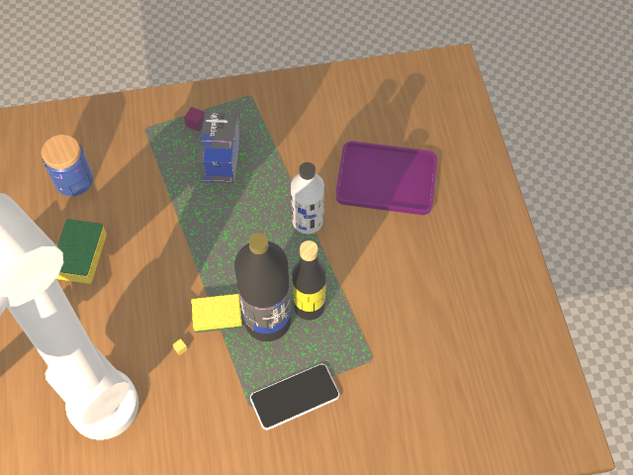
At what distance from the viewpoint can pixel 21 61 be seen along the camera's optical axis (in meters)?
3.010

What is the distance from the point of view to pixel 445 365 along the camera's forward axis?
62.25 inches

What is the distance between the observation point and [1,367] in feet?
5.174

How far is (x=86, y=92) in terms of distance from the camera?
294.6cm

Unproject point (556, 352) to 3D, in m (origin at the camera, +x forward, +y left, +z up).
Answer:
(1.594, -0.443, -0.213)

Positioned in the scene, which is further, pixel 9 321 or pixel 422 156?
pixel 422 156

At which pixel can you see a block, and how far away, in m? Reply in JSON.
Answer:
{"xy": [194, 119], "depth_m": 1.804}

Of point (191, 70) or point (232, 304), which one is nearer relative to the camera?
point (232, 304)

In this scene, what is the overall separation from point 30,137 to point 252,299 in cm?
70.2

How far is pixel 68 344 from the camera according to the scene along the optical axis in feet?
4.002

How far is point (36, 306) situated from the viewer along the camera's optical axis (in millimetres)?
1093

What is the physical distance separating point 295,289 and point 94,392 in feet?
1.268

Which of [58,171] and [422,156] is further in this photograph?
[422,156]

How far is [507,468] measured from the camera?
4.894 ft

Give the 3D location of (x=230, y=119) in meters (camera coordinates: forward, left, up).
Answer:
(1.748, 0.173, 0.240)

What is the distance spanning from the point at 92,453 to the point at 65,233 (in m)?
0.429

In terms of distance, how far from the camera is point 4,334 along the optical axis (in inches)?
63.29

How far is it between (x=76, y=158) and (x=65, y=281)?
23.8 centimetres
